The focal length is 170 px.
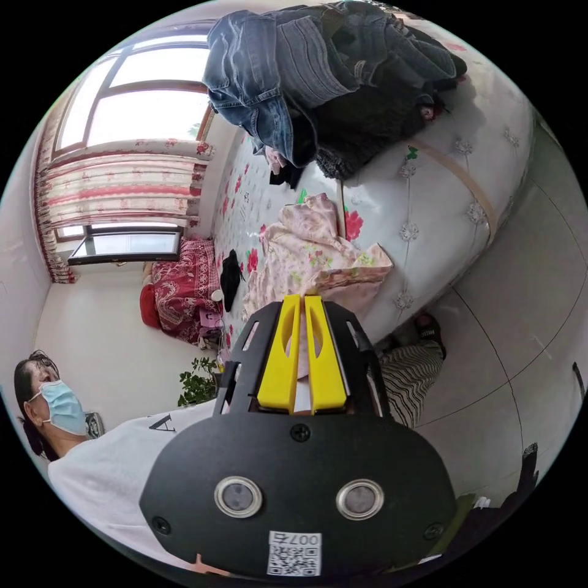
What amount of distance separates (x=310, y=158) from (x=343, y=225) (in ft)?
0.512

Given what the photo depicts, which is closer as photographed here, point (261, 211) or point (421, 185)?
point (421, 185)

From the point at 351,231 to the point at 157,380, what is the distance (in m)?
1.933

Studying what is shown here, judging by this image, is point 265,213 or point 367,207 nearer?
point 367,207

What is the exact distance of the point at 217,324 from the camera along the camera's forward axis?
56.31 inches

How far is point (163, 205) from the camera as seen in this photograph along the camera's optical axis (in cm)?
134.6

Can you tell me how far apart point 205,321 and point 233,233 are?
79.4cm

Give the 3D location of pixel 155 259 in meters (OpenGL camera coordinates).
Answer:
(-1.486, 0.439, -1.442)

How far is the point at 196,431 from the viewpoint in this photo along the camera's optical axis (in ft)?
0.140

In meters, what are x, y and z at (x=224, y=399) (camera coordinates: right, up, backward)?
(-0.029, -0.040, -0.061)

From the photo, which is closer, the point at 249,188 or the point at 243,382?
the point at 243,382

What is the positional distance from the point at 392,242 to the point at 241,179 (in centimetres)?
121.4

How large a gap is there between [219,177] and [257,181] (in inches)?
45.75

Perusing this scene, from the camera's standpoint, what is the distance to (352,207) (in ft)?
1.057

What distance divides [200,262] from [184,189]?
811 mm

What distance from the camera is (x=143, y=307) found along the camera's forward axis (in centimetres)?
137.0

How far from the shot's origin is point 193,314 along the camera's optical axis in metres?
1.404

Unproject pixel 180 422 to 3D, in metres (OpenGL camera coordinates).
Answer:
(-0.206, -0.220, -0.223)

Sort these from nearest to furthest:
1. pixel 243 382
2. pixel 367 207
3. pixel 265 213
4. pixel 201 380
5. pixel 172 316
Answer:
pixel 243 382 → pixel 367 207 → pixel 265 213 → pixel 201 380 → pixel 172 316

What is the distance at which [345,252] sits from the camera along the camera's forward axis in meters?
0.329

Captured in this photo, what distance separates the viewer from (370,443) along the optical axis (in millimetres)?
40

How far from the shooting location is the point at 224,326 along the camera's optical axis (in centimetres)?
137.7

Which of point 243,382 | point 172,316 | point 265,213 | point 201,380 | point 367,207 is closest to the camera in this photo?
point 243,382
